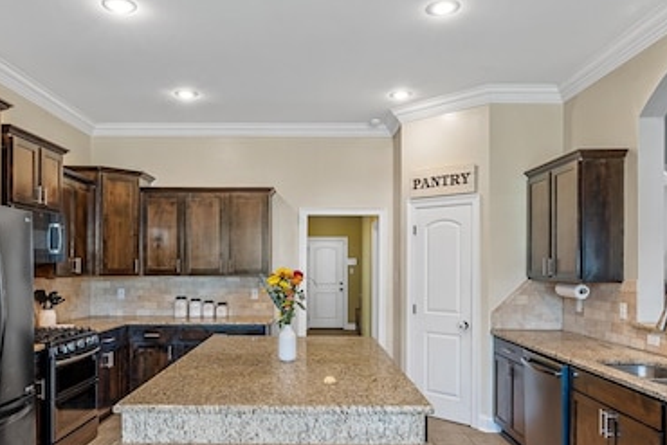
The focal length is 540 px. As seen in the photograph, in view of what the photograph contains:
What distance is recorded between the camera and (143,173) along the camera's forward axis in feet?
18.5

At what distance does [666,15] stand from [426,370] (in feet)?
10.9

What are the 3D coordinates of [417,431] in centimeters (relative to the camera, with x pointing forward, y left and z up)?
(197, -31, -78)

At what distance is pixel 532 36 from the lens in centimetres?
379

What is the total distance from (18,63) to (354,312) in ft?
24.9

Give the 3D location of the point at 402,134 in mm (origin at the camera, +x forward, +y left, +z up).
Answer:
(5483, -679, 860)

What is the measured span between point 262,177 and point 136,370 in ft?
7.90

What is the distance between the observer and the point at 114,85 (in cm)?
467

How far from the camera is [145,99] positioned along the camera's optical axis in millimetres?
5081

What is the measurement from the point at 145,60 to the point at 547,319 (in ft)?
12.7

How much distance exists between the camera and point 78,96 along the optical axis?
195 inches

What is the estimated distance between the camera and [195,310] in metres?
5.64

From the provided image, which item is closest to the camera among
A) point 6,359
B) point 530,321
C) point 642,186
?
point 6,359

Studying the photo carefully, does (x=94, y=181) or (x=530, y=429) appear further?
(x=94, y=181)

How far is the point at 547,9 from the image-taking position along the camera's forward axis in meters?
3.40

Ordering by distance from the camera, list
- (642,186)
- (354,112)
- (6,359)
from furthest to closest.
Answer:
(354,112) → (642,186) → (6,359)

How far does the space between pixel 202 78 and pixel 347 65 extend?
1.20 meters

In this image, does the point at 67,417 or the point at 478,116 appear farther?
the point at 478,116

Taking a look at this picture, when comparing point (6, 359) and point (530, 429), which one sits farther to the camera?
point (530, 429)

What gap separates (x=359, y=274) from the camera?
1051cm

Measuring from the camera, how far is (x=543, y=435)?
3664mm

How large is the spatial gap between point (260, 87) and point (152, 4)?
1.59 meters

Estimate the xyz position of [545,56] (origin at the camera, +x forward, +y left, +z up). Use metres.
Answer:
(4.14, -1.54, 1.20)
